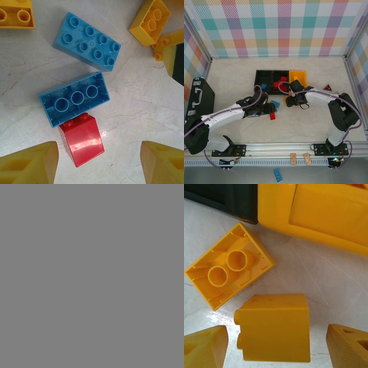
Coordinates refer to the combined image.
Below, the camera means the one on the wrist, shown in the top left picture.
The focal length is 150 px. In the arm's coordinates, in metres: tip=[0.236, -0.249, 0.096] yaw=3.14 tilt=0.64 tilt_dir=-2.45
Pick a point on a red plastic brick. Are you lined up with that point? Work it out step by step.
Red plastic brick: pixel (81, 140)
Where the gripper would land if it went straight down: (72, 129)
Offset right in the image ≈ 0.008 m
Offset up in the image ≈ -0.011 m
Image right, in the arm's axes = (cos(yaw), sin(yaw)) = (cos(3.14), sin(3.14)) = (-1.000, 0.002)
Image up, in the arm's axes = (-sin(yaw), cos(yaw)) = (-0.002, -1.000)
Move = offset right × image right + offset up × image up = 0.008 × (-1.000, 0.002) + (-0.011) × (-0.002, -1.000) = (-0.008, 0.011) m
Goal = tip + move = (0.236, -0.249) + (-0.008, 0.011) = (0.228, -0.238) m
Distance to move = √((-0.008)² + 0.011²) = 0.014 m
Lined up (within 0.02 m)? 0.014 < 0.02, so yes
